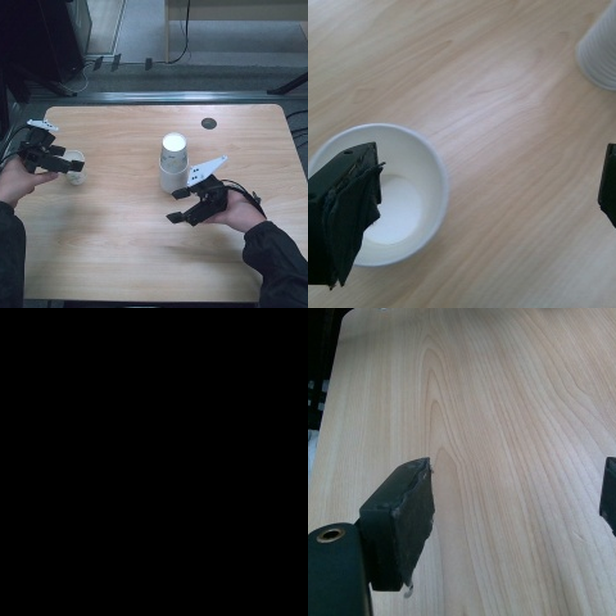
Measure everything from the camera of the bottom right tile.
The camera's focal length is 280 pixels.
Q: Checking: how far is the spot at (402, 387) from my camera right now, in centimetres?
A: 30.1 cm or so.
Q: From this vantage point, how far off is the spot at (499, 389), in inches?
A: About 10.1 in from the camera.
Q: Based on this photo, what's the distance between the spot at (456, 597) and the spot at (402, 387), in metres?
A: Somewhere around 0.215 m.
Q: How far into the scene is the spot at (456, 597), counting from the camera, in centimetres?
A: Estimated at 17.2 cm.
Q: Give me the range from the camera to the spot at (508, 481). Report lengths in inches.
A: Looks like 8.0 in.
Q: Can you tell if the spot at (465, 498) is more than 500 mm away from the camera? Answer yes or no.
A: No.
